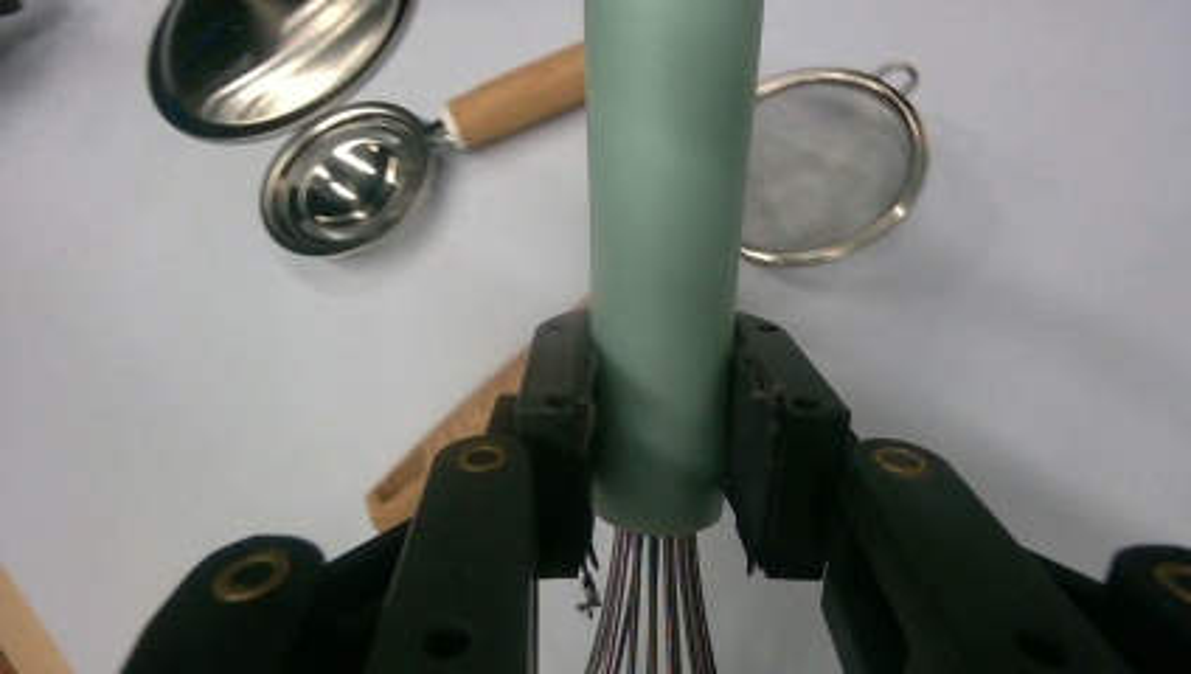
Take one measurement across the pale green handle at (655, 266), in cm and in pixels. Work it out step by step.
Actual size ≈ 2.1 cm
Edges: (594, 266), (737, 266)
Apparent size = 737 − 594 = 143 px
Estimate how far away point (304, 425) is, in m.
0.22
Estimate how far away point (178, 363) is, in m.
0.24
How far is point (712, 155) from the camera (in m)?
0.08
